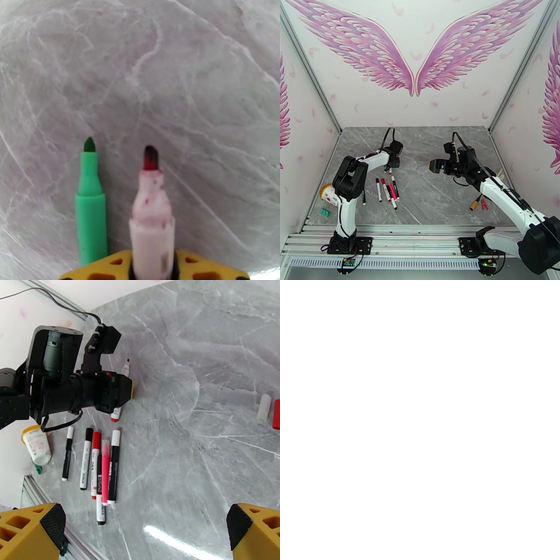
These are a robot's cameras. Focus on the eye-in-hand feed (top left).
- end effector approach offset of the uncapped green pen seen at column 90, row 216 (m): 0.007
- wrist cam up-down from the gripper axis to the uncapped green pen seen at column 90, row 216 (m): 0.020 up
- tool tip to the white pen seen at column 152, row 232 (m): 0.037
- sideways offset of the uncapped green pen seen at column 90, row 216 from fingertips (m): 0.032 to the left
